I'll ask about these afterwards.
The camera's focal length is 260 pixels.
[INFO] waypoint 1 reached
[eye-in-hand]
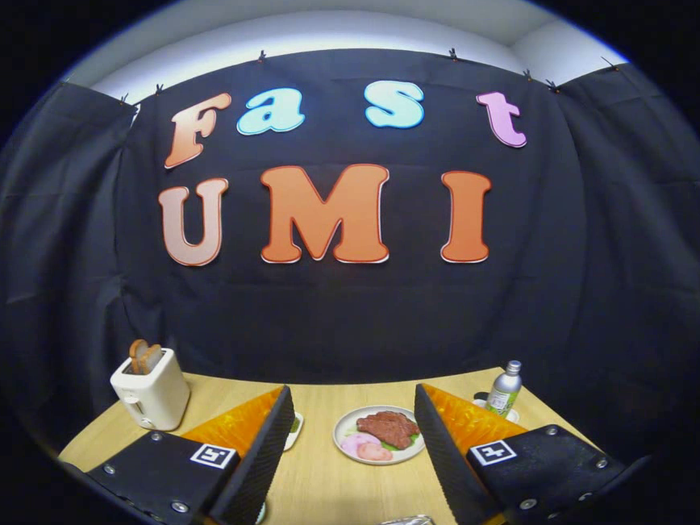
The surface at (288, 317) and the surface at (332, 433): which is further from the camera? the surface at (288, 317)
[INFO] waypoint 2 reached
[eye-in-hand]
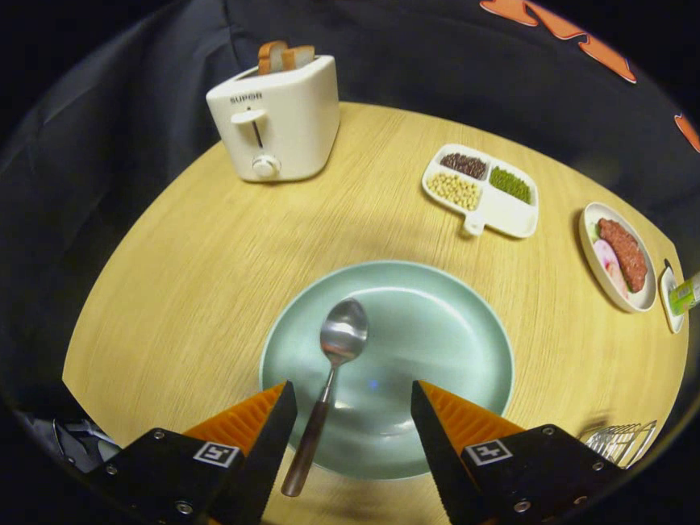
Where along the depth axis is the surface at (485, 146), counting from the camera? 16 inches
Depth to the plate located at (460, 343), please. 8 inches
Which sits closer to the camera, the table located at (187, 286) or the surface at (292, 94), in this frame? the surface at (292, 94)
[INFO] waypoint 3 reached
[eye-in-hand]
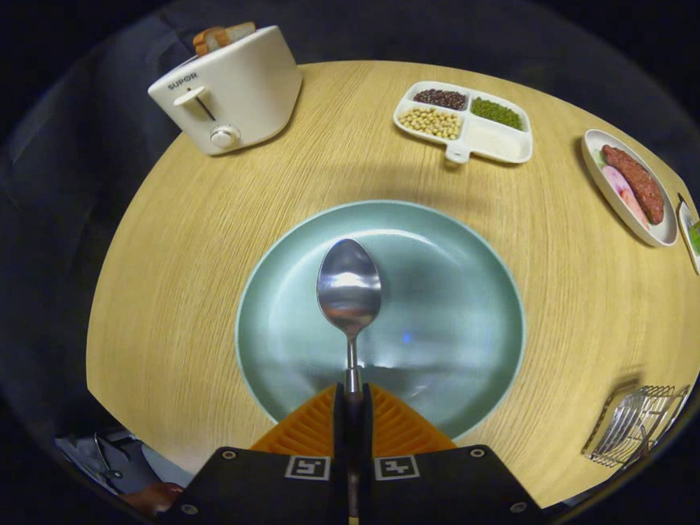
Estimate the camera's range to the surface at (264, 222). 10 inches
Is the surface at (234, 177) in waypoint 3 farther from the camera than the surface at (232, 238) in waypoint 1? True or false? false
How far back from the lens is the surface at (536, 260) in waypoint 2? 11 inches
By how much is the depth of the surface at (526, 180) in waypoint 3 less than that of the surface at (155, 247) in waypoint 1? 22 inches
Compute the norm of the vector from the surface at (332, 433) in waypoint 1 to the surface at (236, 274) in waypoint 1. 23 inches
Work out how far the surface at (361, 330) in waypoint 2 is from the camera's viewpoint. 9 inches
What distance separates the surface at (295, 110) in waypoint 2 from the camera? 9 inches
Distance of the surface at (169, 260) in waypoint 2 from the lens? 11 inches
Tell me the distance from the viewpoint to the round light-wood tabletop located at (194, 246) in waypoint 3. 10 inches
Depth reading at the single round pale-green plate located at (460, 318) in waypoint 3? 7 inches
